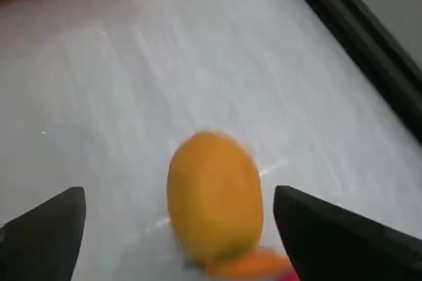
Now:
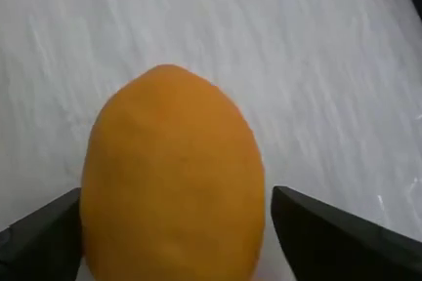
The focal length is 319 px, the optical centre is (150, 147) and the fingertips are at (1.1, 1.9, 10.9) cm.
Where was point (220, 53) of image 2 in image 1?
[240, 117]
